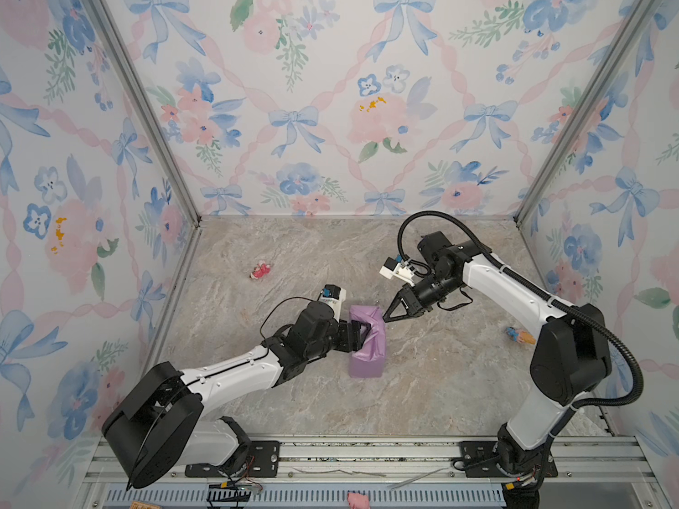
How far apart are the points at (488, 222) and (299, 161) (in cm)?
71.6
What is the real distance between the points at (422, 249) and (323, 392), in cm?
43.3
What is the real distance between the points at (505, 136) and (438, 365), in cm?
71.7
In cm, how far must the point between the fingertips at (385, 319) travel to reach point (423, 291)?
11.9
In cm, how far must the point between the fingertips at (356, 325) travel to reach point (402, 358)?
17.5
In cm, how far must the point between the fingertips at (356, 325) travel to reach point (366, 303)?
18.4
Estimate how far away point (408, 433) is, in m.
0.794
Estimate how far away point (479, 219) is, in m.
1.257
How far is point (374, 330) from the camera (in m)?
0.822
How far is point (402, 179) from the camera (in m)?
1.165
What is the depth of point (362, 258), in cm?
113.4
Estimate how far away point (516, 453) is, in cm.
65.6
